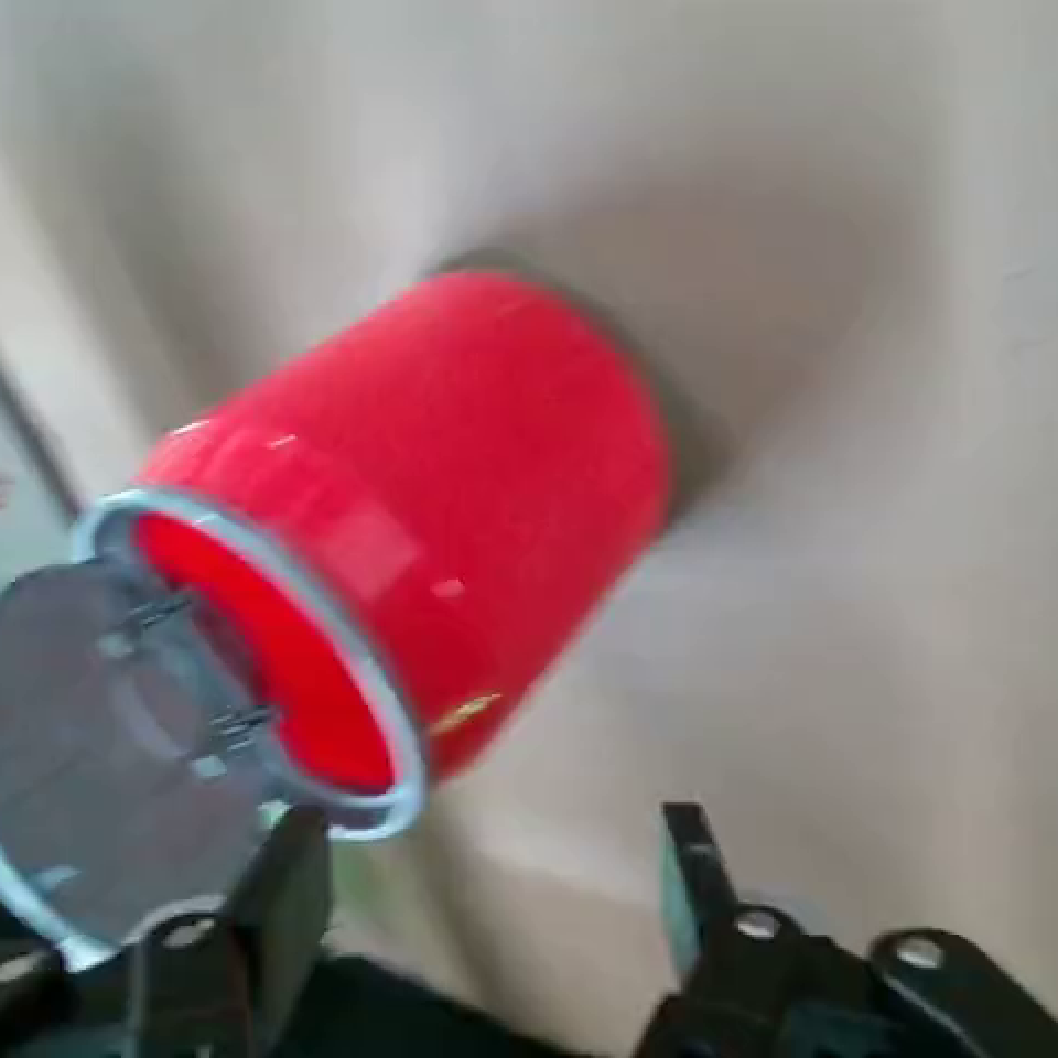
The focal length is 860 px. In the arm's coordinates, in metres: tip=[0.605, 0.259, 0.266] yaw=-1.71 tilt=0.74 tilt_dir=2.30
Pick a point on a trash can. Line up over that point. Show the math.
Trash can: pixel (479, 474)
Spot straight below the gripper: (864, 317)
Gap right in the image ≈ -0.096 m
Gap up in the image ≈ -0.031 m
Image right, in the arm's axes = (cos(yaw), sin(yaw)) = (cos(-1.71), sin(-1.71)) = (-0.139, -0.990)
Image up, in the arm's axes = (-sin(yaw), cos(yaw)) = (0.990, -0.139)
Move = gap right × image right + gap up × image up = -0.096 × (-0.139, -0.990) + (-0.031) × (0.990, -0.139) = (-0.017, 0.099) m
New position = tip + move = (0.605, 0.259) + (-0.017, 0.099) = (0.588, 0.358) m
Distance to move = √((-0.017)² + 0.099²) = 0.100 m
Already lined up (within 0.02 m)? 0.100 ≥ 0.02, so no
